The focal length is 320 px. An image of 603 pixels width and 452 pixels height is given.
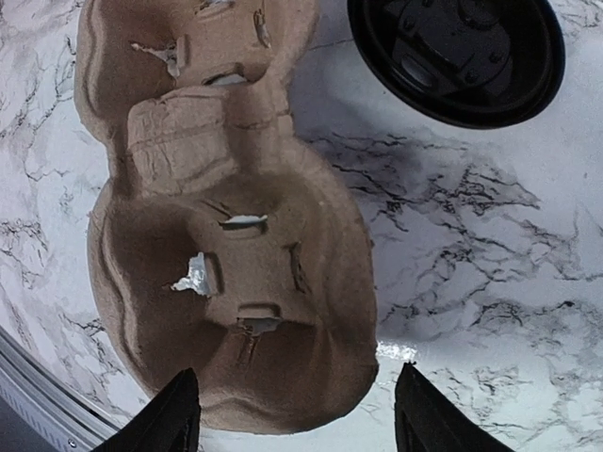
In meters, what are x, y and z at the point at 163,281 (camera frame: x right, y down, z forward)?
(-0.054, 0.024, 0.127)

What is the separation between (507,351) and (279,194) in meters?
0.127

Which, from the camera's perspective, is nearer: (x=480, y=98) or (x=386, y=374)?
(x=480, y=98)

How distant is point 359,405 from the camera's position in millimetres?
139

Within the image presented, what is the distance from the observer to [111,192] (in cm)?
10.6

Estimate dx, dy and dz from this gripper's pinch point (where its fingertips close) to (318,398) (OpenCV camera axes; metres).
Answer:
(0.007, 0.007, 0.005)

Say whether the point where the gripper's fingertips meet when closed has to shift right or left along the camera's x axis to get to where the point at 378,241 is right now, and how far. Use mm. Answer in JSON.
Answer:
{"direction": "right", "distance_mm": 34}

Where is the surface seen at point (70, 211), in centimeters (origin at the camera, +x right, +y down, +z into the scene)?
(-13.7, -0.7, 16.7)

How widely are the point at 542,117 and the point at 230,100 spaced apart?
0.129 meters

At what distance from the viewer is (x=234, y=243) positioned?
0.141 metres

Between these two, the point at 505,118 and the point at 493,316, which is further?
the point at 493,316

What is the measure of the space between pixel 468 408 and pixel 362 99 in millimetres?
154

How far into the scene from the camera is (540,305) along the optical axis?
11.6cm

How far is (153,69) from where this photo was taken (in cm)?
12.7

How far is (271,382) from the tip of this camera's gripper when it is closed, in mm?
21

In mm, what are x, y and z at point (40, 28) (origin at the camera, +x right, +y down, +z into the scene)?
(-195, -150, 165)

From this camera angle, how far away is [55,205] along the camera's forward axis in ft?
0.557

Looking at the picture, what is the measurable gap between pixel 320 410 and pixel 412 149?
10.4cm

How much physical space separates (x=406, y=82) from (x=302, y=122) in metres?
0.047

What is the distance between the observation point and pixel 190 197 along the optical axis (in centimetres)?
10.4

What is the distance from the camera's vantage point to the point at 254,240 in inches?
5.48

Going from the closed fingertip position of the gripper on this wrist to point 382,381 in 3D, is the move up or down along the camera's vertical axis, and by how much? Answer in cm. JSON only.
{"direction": "down", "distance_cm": 2.2}

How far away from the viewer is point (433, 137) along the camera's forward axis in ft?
0.396

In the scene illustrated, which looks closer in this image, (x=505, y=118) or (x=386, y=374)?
(x=505, y=118)

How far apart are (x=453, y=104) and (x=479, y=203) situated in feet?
0.148
